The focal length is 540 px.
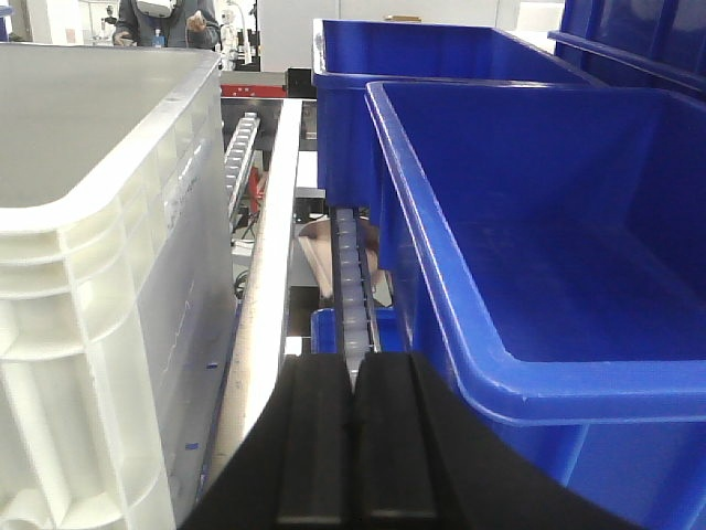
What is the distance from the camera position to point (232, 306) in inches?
19.45

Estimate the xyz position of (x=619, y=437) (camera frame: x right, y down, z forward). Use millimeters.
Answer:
(107, 77, 221)

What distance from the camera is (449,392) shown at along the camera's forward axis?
3.85 inches

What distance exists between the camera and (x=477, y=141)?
2.055 feet

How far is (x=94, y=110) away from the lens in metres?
0.433

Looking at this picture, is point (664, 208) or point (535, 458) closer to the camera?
point (535, 458)

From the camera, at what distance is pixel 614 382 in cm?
20.1

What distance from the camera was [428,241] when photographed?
0.292 metres

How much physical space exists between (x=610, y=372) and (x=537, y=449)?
43 mm

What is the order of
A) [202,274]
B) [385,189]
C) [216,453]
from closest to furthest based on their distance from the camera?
[216,453] < [202,274] < [385,189]

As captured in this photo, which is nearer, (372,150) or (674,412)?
(674,412)

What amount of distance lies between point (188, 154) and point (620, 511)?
0.950 ft

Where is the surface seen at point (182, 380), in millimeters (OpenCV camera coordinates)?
(-111, 88, 359)

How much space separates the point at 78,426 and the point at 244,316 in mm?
238

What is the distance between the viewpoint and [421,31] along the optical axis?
972mm

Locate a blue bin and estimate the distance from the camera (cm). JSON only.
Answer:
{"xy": [530, 254], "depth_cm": 61.8}

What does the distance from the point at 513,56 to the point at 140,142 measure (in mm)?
788

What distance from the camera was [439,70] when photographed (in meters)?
0.991
